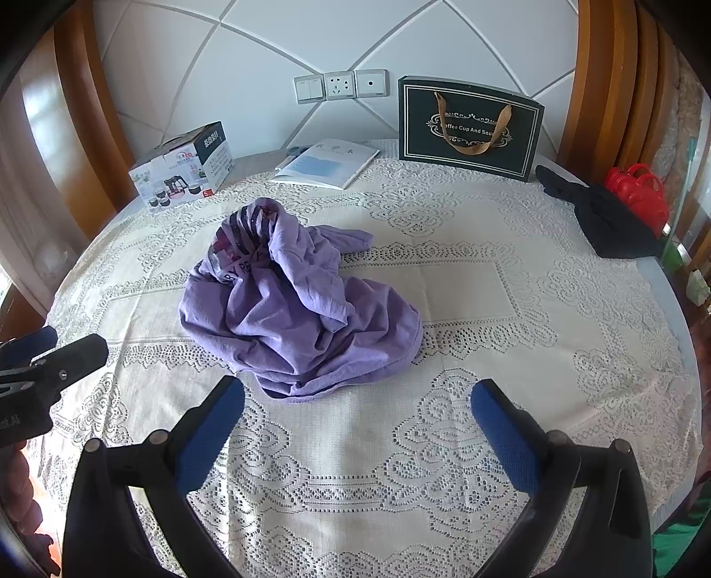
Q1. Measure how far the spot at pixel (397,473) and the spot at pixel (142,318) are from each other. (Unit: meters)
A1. 0.395 meters

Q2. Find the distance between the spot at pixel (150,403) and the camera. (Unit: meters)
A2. 0.245 meters

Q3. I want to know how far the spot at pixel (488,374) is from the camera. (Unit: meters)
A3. 0.241 meters

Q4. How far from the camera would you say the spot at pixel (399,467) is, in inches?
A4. 7.9 inches

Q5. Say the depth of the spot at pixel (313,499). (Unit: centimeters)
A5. 18.8 centimeters

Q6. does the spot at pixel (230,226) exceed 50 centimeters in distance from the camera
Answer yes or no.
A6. no

